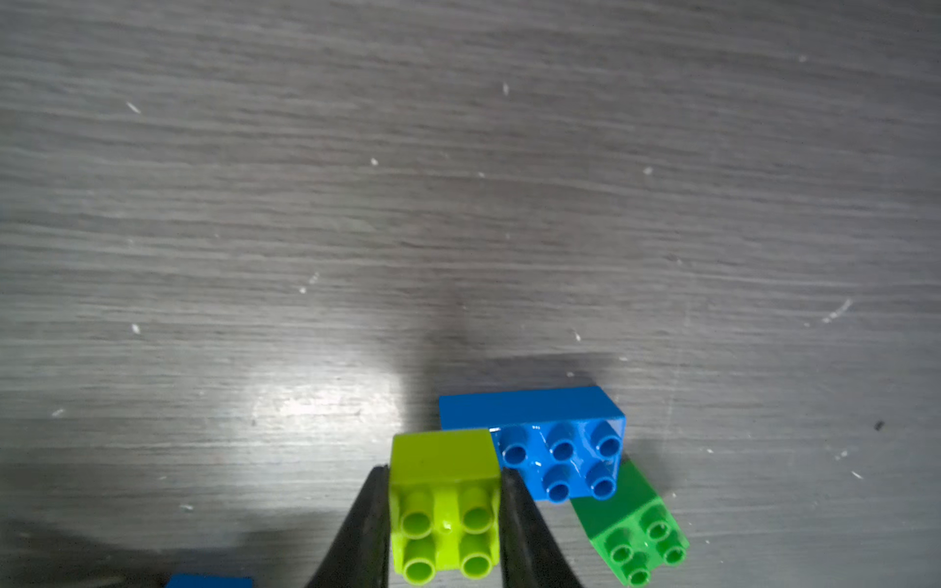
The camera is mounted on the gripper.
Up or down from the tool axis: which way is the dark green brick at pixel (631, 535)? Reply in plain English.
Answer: To aim directly at the dark green brick at pixel (631, 535), the end effector must shift, in its own frame, down.
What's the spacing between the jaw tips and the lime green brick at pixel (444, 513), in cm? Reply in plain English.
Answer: The separation between the fingertips and the lime green brick at pixel (444, 513) measures 0.9 cm.
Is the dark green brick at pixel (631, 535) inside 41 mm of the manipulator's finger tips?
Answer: nope
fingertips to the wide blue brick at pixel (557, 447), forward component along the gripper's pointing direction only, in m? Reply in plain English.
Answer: Along the tool axis, the wide blue brick at pixel (557, 447) sits beyond the tool tip by 0.017 m.
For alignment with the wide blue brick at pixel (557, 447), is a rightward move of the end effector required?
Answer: yep
